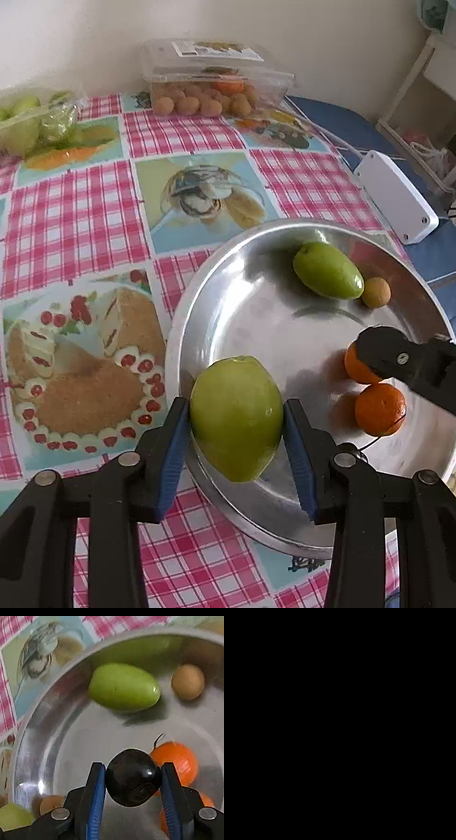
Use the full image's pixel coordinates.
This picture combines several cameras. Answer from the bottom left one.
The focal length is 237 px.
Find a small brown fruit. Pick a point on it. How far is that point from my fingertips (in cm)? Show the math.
Where the fingertips would meet: pixel (132, 774), depth ~ 12.9 cm
Small brown fruit: pixel (187, 682), depth ~ 16.1 cm
Forward = object depth - fingertip depth = 16.1 - 12.9 = 3.2 cm
Right of the fingertips ~ 3.9 cm
Down from the fingertips ~ -5.5 cm
Straight-line distance = sqrt(forward**2 + right**2 + down**2) = sqrt(3.2**2 + 3.9**2 + (-5.5)**2) = 7.5 cm
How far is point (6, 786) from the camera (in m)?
0.213
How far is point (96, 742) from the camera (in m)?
0.193
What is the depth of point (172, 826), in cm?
8.2
